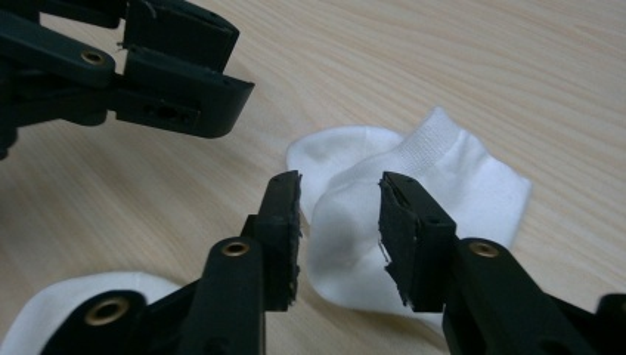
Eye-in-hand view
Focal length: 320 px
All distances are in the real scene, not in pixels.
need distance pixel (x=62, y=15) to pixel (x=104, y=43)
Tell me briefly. It's about 11.5 cm.
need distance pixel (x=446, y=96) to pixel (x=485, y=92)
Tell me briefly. It's about 2.3 cm.
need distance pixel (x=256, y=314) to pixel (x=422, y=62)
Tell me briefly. It's about 19.1 cm.
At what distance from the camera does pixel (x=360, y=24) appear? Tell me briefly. Roughly 21.7 cm.
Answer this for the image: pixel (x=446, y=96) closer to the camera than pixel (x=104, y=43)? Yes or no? Yes.
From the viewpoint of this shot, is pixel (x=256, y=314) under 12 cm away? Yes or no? Yes.
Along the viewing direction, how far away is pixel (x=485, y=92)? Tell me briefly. Depth: 18.6 cm.
